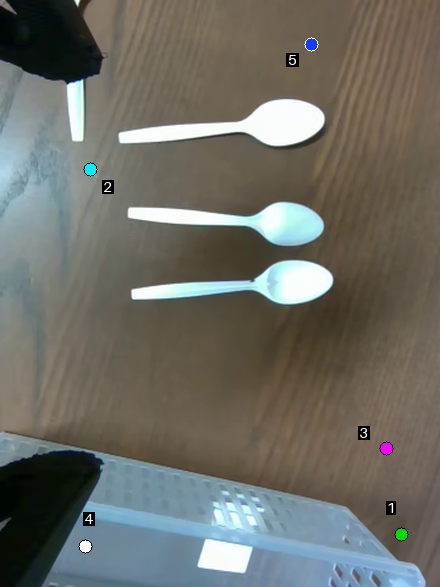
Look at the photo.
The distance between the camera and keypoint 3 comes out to 393 millimeters.
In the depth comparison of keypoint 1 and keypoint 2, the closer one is keypoint 2.
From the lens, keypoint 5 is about 326 millimeters away.
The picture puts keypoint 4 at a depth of 343 millimeters.
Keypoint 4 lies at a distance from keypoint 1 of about 299 millimeters.
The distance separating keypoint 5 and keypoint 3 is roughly 379 millimeters.
